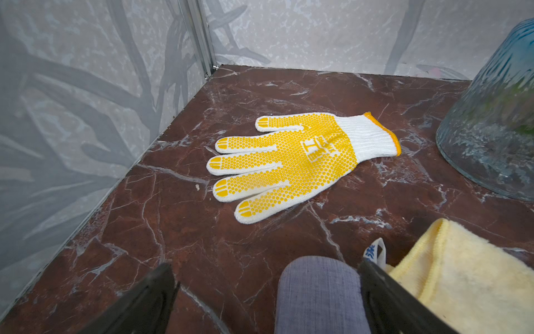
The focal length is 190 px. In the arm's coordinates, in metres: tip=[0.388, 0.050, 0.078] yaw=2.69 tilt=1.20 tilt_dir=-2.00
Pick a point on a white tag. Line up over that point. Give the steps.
White tag: pixel (371, 248)
Going straight down, the gripper lands at: (270, 298)
Error right in the image ~ 0.077 m
Error up in the image ~ 0.025 m
Image right, in the arm's axes = (cos(yaw), sin(yaw)) = (cos(2.69), sin(2.69)) = (-0.900, 0.436)
Image up, in the arm's axes = (-sin(yaw), cos(yaw)) = (-0.436, -0.900)
Move = error right * image right + error up * image up = 0.077 * (-0.900, 0.436) + 0.025 * (-0.436, -0.900) = (-0.080, 0.011) m
Target = tip + move = (0.388, 0.050) + (-0.080, 0.011) = (0.308, 0.061) m
Length of the move = sqrt((-0.080)**2 + 0.011**2) = 0.081 m
Lined up to begin with (within 0.02 m)? 0.081 >= 0.02, so no
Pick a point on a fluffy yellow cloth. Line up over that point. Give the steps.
Fluffy yellow cloth: pixel (471, 283)
Going straight down, the gripper lands at: (270, 298)
Error right in the image ~ 0.130 m
Error up in the image ~ 0.002 m
Image right, in the arm's axes = (cos(yaw), sin(yaw)) = (cos(2.69), sin(2.69)) = (-0.900, 0.436)
Image up, in the arm's axes = (-sin(yaw), cos(yaw)) = (-0.436, -0.900)
Move = error right * image right + error up * image up = 0.130 * (-0.900, 0.436) + 0.002 * (-0.436, -0.900) = (-0.118, 0.055) m
Target = tip + move = (0.388, 0.050) + (-0.118, 0.055) = (0.270, 0.105) m
Length of the move = sqrt((-0.118)**2 + 0.055**2) = 0.130 m
Lined up to begin with (within 0.02 m)? 0.130 >= 0.02, so no
